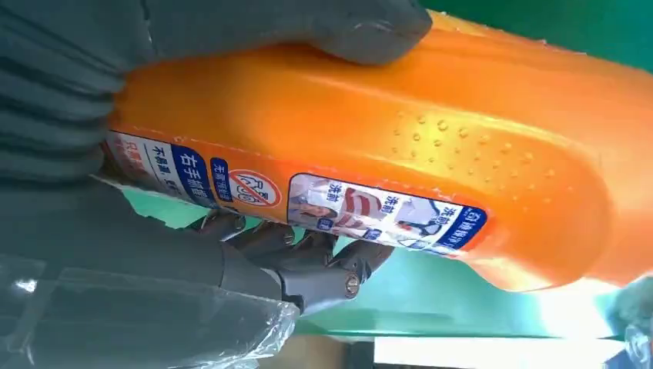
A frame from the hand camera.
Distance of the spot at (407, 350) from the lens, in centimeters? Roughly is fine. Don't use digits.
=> Sixty-seven centimetres
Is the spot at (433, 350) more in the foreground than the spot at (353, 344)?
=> Yes
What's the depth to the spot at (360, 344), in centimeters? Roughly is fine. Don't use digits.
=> Eighty-five centimetres
